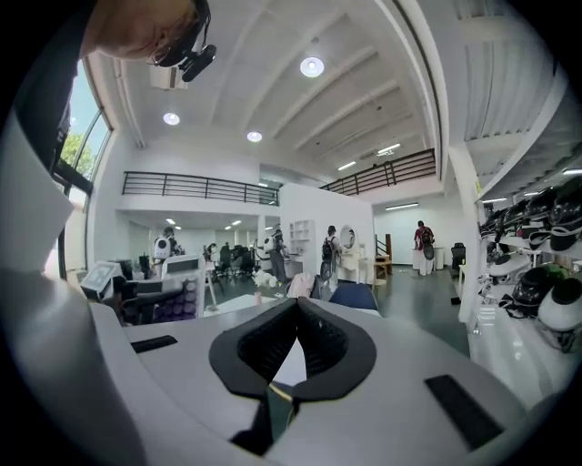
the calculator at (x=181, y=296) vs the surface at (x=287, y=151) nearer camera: the calculator at (x=181, y=296)
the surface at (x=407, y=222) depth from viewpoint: 4.05 m
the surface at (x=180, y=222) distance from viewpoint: 4.77 m
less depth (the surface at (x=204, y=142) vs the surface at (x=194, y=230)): the surface at (x=204, y=142)
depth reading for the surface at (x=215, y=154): 4.60 m
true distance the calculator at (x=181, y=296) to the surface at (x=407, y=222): 5.70 m
